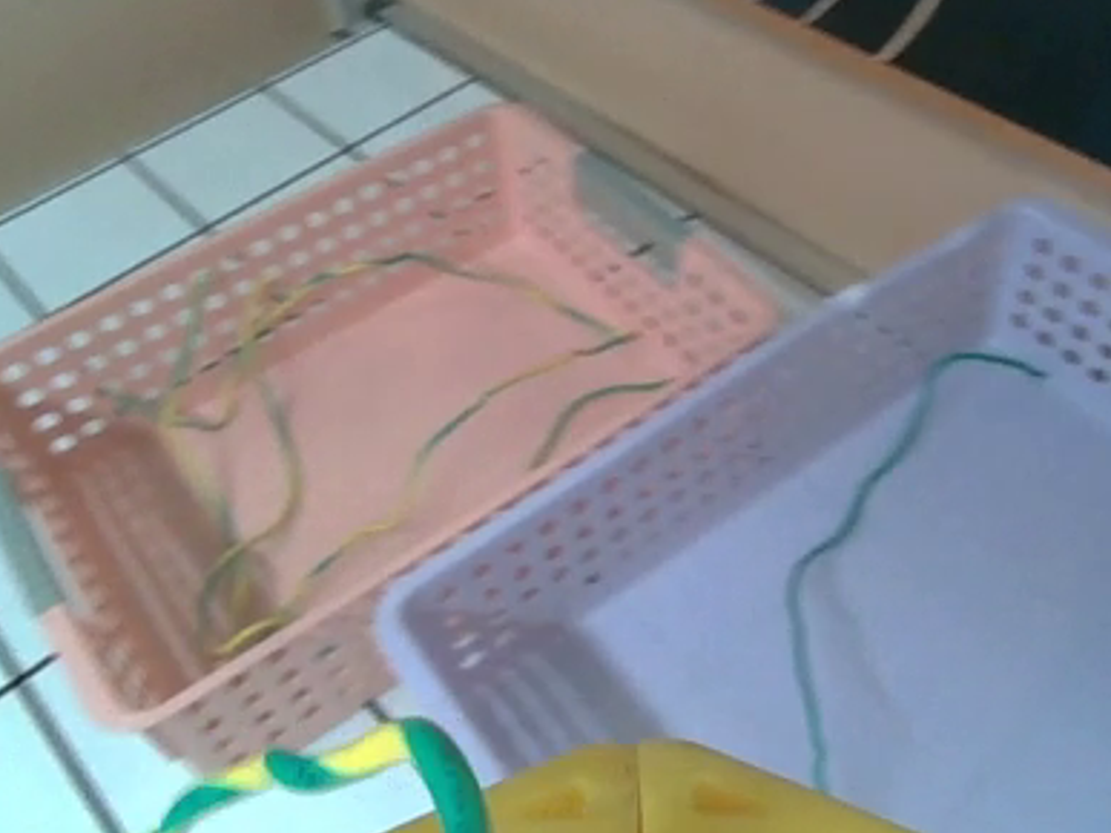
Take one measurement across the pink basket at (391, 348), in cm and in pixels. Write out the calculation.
Real span: about 29.2 cm
Edge pixels: (36, 604), (709, 250)
Apparent span = sqrt((709 - 36)^2 + (604 - 250)^2) = 760 px
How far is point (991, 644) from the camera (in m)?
0.45
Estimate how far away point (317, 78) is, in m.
0.75
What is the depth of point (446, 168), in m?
0.57
